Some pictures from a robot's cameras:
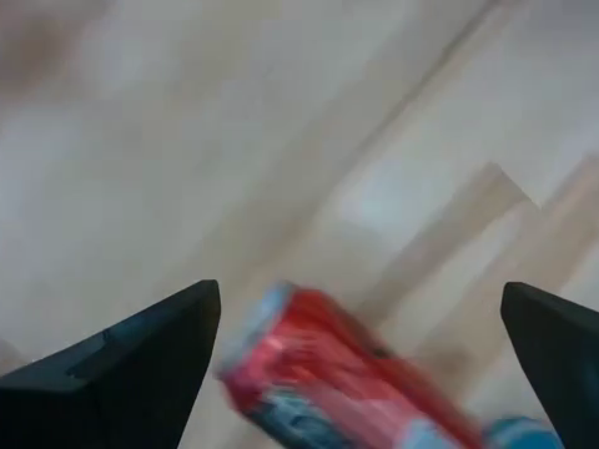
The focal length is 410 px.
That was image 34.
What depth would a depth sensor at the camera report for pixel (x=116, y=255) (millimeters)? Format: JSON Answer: {"estimate_mm": 215}
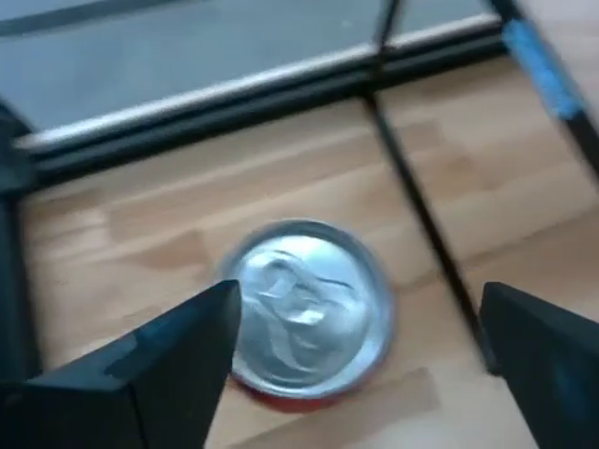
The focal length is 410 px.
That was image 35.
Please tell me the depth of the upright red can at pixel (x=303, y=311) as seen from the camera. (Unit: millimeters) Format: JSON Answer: {"estimate_mm": 120}
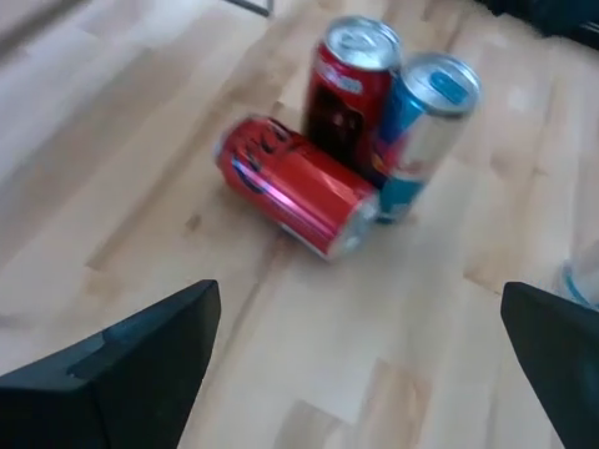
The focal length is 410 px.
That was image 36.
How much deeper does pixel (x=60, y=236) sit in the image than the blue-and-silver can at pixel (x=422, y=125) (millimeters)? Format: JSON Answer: {"estimate_mm": 65}
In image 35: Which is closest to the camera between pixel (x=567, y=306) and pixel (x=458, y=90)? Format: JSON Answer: {"estimate": "pixel (x=567, y=306)"}
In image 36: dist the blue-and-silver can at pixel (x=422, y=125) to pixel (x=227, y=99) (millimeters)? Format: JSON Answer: {"estimate_mm": 219}
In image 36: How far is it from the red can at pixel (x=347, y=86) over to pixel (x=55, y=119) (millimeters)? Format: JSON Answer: {"estimate_mm": 261}
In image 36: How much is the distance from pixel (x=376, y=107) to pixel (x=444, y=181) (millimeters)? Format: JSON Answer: {"estimate_mm": 139}
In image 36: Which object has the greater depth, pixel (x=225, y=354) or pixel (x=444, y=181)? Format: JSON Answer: {"estimate": "pixel (x=444, y=181)"}
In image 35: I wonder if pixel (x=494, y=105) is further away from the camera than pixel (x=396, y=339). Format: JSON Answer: {"estimate": true}
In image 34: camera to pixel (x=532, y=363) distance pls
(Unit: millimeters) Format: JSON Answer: {"estimate_mm": 90}
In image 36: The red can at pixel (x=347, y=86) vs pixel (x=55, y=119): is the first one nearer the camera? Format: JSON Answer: {"estimate": true}
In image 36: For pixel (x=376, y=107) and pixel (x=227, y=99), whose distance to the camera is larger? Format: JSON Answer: {"estimate": "pixel (x=227, y=99)"}
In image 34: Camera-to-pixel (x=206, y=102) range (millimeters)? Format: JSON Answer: {"estimate_mm": 213}
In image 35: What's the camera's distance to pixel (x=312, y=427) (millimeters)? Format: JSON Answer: {"estimate_mm": 222}
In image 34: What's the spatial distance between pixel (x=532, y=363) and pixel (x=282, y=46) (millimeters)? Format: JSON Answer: {"estimate_mm": 187}
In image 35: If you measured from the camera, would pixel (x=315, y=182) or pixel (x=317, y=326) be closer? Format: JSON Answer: {"estimate": "pixel (x=317, y=326)"}
